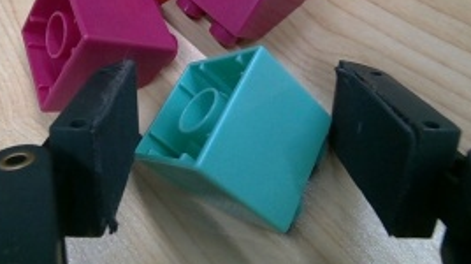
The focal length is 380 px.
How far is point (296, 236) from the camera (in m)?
0.095
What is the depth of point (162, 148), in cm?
9.2
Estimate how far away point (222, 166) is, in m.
0.076
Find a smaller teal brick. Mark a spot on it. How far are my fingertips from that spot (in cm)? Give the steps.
Where the fingertips would meet: pixel (234, 99), depth: about 11.2 cm
Smaller teal brick: pixel (232, 143), depth: about 7.8 cm
Forward = object depth - fingertip depth = 7.8 - 11.2 = -3.4 cm
Right of the fingertips: about -0.3 cm
Down from the fingertips: about 0.7 cm
Straight-line distance = sqrt(forward^2 + right^2 + down^2) = sqrt((-3.4)^2 + (-0.3)^2 + 0.7^2) = 3.5 cm
